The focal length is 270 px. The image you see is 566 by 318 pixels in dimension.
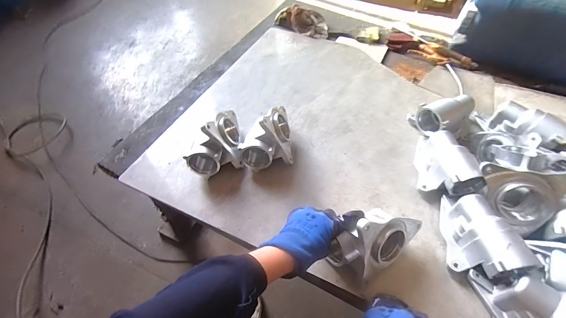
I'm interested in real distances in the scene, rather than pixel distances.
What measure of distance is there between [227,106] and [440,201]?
1.880 ft

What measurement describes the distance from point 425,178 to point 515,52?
0.544 meters

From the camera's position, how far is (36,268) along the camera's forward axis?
86.9 centimetres

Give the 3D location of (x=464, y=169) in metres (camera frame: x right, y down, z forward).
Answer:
(0.353, 0.021, 0.525)

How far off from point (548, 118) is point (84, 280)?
1387mm

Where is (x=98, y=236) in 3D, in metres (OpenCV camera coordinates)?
(-0.674, 0.282, 0.987)

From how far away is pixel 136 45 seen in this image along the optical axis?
1.559m

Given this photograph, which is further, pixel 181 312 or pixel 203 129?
pixel 203 129

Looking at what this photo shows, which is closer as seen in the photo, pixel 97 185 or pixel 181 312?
pixel 181 312

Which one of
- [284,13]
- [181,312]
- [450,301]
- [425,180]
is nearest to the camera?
[181,312]

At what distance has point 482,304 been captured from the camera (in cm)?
45.5

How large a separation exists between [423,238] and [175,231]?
0.795 meters

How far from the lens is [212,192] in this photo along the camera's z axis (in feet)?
1.971

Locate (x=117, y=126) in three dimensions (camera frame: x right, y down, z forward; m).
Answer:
(-0.759, -0.148, 1.233)

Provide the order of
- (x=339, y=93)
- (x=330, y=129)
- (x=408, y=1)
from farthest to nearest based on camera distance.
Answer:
(x=408, y=1) > (x=339, y=93) > (x=330, y=129)

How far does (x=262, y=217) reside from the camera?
561 millimetres

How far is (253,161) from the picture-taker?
2.012 ft

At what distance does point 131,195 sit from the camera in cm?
104.1

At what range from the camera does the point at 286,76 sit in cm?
84.2

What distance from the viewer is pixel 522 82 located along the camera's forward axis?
82.4 cm

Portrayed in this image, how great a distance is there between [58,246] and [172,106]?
2.221ft

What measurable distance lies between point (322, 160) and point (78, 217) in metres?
0.953

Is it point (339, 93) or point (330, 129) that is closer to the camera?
point (330, 129)
